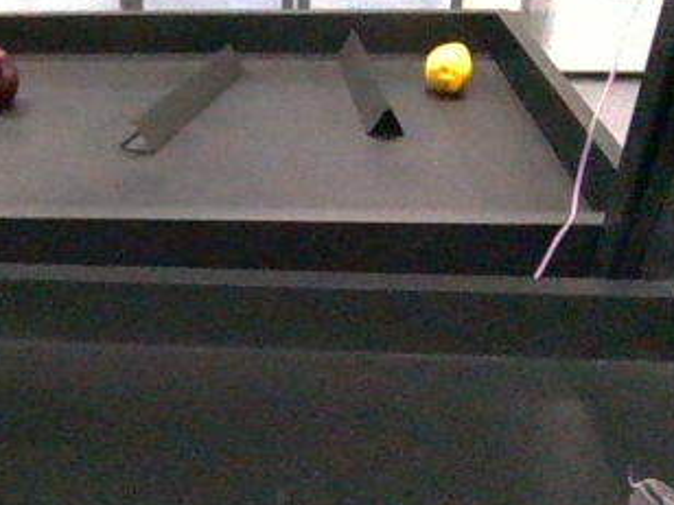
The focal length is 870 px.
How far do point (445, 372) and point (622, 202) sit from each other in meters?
0.239

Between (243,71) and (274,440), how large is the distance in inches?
35.54

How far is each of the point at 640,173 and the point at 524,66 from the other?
0.597 meters

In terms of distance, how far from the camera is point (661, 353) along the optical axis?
2.710 ft

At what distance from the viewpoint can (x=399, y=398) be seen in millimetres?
751

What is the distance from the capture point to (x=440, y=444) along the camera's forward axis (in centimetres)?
70.7

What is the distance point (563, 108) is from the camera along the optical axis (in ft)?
3.997

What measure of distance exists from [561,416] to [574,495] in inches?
3.47

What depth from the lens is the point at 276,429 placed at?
70.6 centimetres

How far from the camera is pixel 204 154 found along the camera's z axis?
45.80 inches

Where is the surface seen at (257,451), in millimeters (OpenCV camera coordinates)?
(-63, 157, 681)

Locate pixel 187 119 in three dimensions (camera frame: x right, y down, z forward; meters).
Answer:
(-0.217, -0.193, 1.256)

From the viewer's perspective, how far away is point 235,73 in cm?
143.8

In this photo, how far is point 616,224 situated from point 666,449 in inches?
9.32

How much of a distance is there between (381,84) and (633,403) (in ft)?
2.600

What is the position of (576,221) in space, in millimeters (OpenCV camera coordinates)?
(229, -28, 900)

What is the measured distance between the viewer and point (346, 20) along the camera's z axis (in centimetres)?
154.0

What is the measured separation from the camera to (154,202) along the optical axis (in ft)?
3.390
